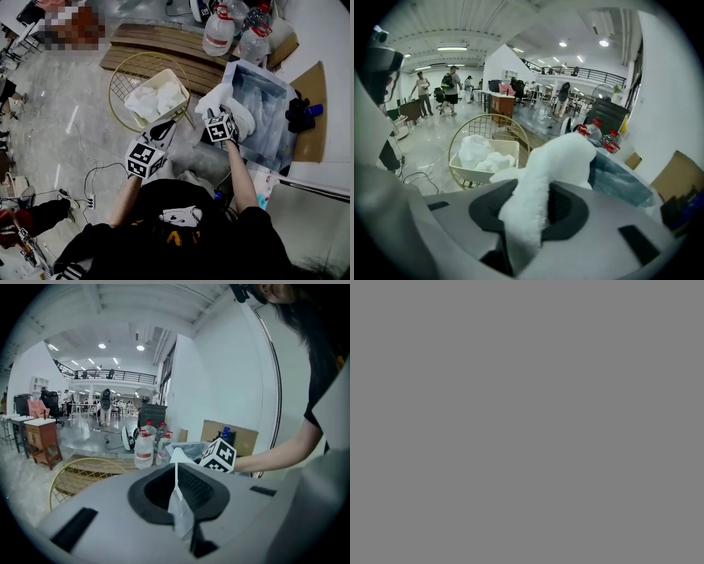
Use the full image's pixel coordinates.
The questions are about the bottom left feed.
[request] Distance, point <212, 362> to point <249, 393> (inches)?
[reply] 25.7
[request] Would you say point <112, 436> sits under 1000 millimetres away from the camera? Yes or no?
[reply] no
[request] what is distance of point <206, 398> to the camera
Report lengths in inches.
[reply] 37.9
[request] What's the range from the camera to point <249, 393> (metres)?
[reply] 0.489
